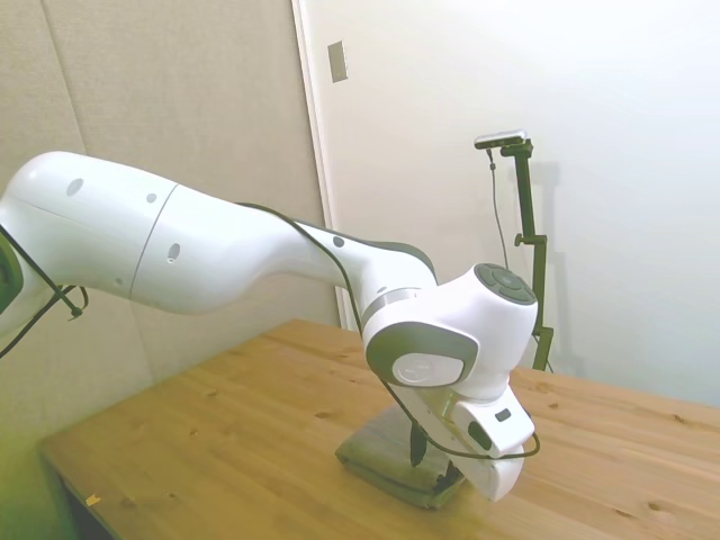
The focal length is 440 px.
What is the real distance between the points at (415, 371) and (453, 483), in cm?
23.1
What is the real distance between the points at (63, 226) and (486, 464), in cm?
47.4
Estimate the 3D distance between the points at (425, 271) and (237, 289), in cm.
21.5
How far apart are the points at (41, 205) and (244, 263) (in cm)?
14.9
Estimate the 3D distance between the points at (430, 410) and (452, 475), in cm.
8.8
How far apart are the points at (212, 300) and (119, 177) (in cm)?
11.9
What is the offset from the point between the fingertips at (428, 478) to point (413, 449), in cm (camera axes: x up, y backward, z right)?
4.3, 0.3, -2.1
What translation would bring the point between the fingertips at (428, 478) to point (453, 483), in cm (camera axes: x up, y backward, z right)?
2.5, 6.4, 2.3
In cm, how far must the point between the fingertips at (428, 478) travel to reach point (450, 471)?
7.6
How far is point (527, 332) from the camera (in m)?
0.44
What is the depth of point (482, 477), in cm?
50.6
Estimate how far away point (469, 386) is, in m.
0.47
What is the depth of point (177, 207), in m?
0.34
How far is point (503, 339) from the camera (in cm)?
43.0
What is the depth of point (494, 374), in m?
0.46
